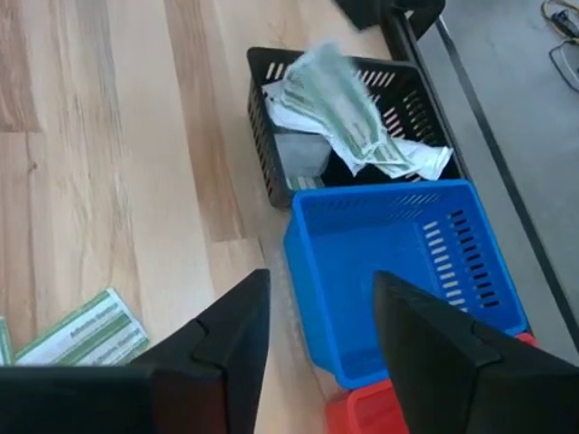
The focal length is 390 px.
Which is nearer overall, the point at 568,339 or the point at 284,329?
the point at 284,329

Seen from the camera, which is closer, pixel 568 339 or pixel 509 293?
pixel 509 293

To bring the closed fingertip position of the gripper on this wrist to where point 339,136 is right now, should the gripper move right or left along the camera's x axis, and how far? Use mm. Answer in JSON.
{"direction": "right", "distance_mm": 25}

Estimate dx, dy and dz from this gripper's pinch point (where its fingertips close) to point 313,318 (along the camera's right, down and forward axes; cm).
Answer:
(0.5, 4.3, 12.8)

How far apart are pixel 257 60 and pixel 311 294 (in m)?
0.161

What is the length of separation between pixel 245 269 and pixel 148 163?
0.320 feet

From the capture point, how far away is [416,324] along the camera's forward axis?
0.078 m

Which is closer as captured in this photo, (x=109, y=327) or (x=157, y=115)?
(x=109, y=327)

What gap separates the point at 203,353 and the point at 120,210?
20.8 centimetres

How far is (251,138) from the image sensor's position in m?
0.305

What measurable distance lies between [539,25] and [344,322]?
3149 mm

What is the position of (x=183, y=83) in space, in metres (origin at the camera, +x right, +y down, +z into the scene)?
(-0.081, -0.102, 0.298)

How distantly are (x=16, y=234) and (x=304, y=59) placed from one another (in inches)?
8.40

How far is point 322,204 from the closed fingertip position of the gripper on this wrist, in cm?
14.3

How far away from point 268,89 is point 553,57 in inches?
117.10

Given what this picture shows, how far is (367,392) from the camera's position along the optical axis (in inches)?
7.98

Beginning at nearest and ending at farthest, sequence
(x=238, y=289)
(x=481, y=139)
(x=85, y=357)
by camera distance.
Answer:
(x=238, y=289) → (x=85, y=357) → (x=481, y=139)

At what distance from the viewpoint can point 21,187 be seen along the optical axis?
228 mm

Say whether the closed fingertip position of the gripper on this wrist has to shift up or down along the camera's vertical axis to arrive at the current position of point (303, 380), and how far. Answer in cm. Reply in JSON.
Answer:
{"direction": "down", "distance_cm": 8.7}

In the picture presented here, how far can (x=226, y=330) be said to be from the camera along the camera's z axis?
0.069 metres

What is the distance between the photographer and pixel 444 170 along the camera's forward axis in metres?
0.308

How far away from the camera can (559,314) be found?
1.653m

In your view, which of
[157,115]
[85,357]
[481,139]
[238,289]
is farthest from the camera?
[481,139]

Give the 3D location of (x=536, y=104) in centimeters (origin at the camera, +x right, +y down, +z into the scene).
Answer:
(140.9, -64.5, 223.4)

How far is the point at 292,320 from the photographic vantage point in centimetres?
26.3

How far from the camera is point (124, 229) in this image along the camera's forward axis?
242mm

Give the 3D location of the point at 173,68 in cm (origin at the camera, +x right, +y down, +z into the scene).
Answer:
(-9.0, -11.5, 30.0)
